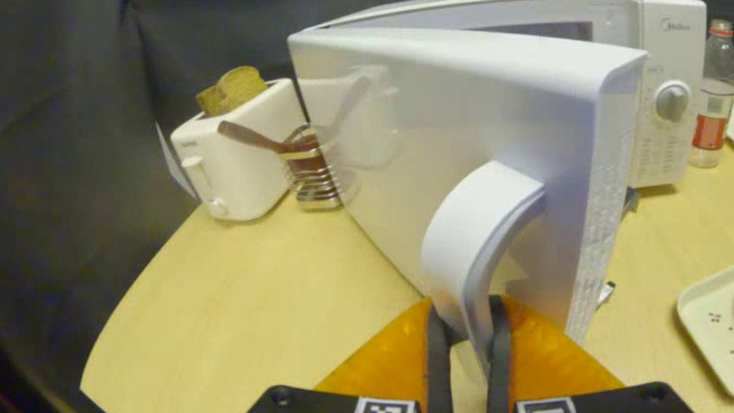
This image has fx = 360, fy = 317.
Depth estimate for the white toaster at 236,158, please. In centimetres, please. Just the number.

46.9

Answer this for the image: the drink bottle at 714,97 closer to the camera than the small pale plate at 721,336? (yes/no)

No.

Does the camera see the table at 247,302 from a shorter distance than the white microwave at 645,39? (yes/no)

No.

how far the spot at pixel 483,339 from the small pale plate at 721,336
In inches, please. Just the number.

10.0

